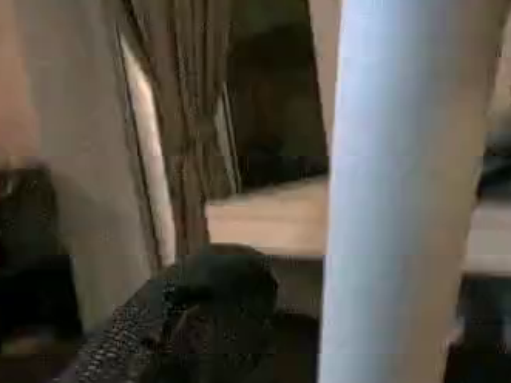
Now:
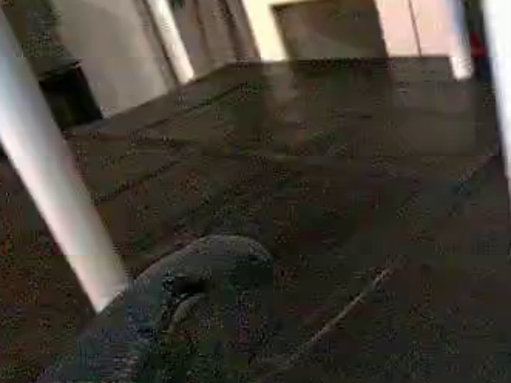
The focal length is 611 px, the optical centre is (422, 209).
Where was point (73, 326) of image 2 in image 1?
out of view
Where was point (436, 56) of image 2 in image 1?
hidden
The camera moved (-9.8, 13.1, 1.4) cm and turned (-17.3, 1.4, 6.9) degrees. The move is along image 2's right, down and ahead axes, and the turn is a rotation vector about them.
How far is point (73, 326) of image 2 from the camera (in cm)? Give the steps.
Match in image 1: out of view, so can't triangulate
Depth by eye ~ 41.8 cm
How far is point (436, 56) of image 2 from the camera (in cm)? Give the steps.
Match in image 1: hidden, so can't triangulate
Depth by eye ~ 91.1 cm
